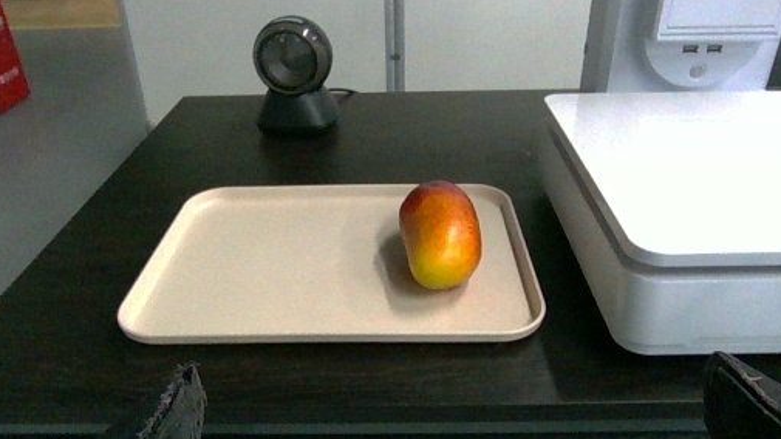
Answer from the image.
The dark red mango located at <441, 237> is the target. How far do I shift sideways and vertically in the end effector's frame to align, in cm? Right 2.6 centimeters, down 15.7 centimeters
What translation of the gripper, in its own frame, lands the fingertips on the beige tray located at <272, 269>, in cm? Left 10.5 centimeters, down 20.8 centimeters, forward 34.2 centimeters
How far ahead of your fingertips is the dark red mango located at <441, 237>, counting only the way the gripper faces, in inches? Approximately 12.1 inches
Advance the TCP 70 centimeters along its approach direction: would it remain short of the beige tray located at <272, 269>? No
